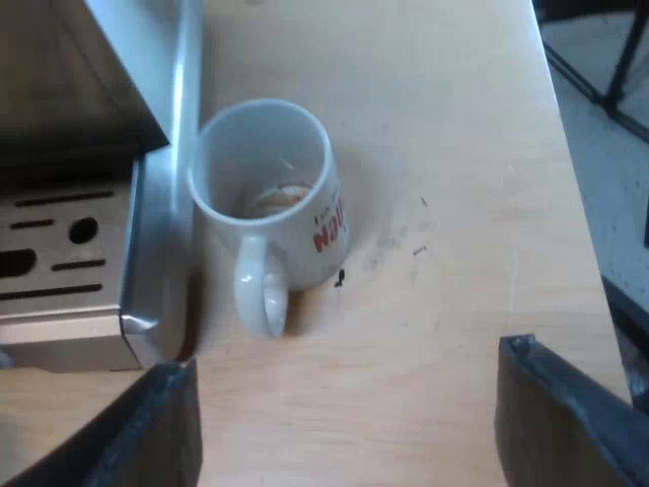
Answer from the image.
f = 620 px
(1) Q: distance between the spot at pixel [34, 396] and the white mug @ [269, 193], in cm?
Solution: 20.1
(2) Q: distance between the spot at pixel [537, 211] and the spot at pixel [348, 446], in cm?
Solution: 19.7
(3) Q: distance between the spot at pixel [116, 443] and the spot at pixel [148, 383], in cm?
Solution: 1.9
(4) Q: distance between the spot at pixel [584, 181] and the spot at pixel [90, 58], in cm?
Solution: 114.8
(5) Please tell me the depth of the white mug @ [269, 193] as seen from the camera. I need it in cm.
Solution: 41.8
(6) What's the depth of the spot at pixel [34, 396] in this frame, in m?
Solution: 0.405
